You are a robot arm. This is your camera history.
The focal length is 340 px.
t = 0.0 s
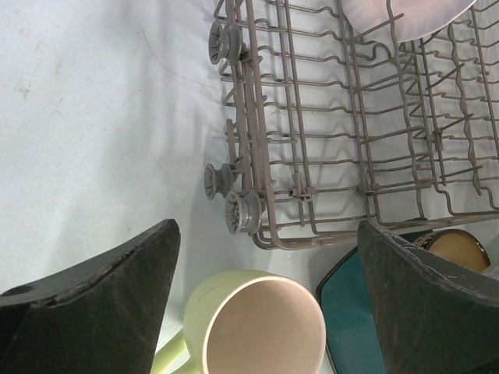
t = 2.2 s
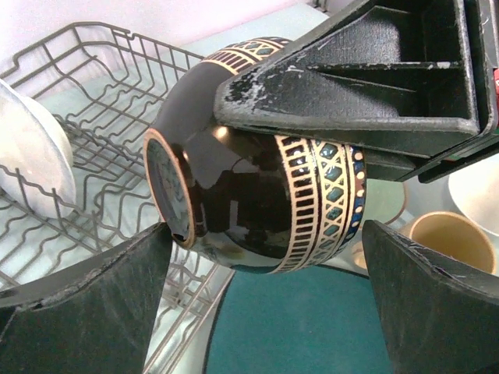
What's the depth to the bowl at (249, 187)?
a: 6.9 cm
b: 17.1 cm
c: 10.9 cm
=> c
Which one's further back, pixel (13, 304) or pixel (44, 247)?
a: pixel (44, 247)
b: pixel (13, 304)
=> a
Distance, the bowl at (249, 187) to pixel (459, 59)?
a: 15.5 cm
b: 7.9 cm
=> b
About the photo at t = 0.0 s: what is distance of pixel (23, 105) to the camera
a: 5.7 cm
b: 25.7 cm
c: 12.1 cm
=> b
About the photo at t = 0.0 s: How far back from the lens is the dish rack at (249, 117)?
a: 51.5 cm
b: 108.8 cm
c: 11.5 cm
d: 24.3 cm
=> d
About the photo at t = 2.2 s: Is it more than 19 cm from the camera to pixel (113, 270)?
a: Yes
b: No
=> b
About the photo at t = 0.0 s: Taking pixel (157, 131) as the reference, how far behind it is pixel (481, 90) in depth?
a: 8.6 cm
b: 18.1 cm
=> b
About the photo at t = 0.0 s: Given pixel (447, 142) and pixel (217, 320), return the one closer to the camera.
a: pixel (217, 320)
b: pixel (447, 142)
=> a
